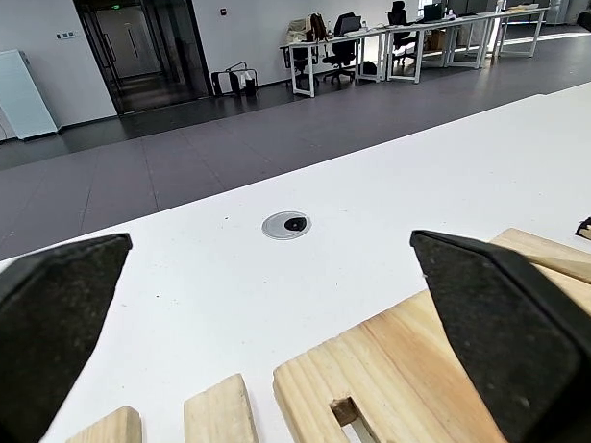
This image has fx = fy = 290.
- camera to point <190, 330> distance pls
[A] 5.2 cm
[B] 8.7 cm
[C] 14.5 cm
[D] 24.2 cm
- D
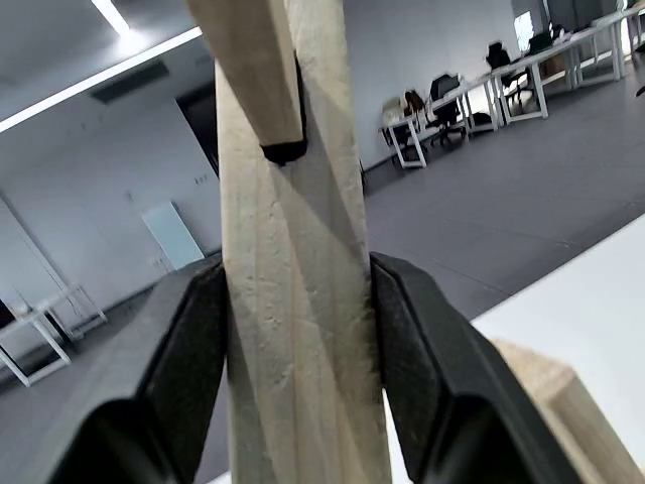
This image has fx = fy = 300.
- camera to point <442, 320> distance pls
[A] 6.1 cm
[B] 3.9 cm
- A
